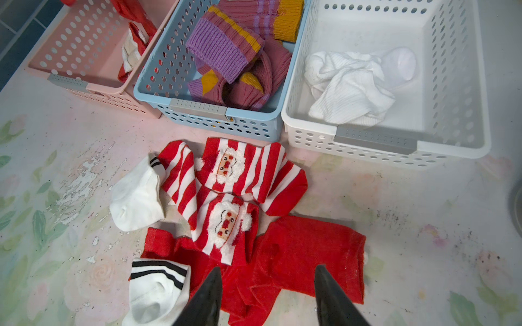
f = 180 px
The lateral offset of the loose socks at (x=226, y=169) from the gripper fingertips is 6.1 centimeters left.
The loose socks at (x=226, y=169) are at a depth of 28.9 centimeters.
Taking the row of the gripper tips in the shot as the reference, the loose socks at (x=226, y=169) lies above it.
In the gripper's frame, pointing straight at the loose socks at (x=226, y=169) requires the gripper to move down.
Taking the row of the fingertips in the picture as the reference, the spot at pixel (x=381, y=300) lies below it.
